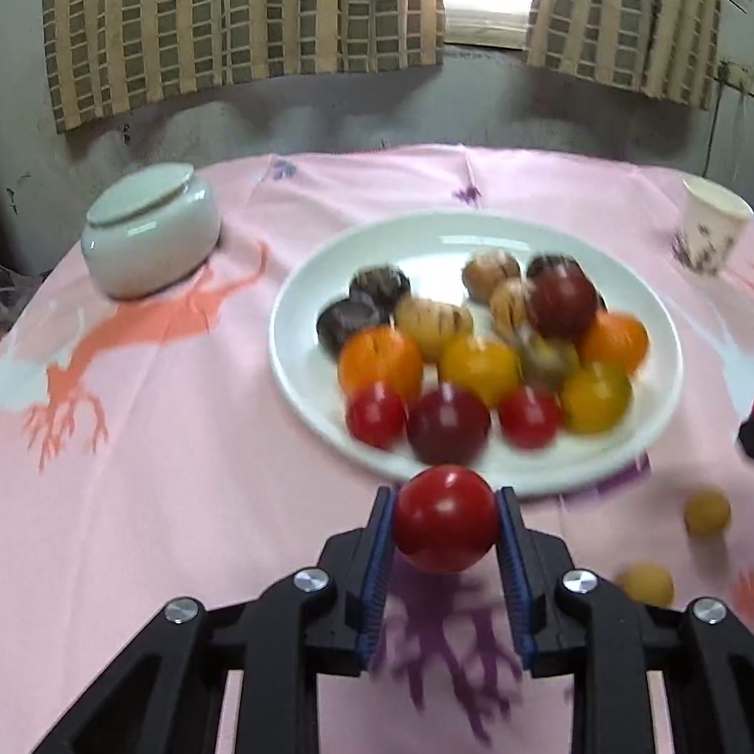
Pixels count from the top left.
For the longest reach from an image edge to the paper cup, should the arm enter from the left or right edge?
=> left
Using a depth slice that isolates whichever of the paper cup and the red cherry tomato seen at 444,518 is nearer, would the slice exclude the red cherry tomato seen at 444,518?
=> no
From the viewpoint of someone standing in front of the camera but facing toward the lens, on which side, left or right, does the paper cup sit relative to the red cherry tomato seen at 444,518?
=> left
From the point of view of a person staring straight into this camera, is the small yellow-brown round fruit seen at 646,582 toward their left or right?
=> left
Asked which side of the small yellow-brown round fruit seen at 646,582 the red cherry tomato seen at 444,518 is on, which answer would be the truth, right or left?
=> left
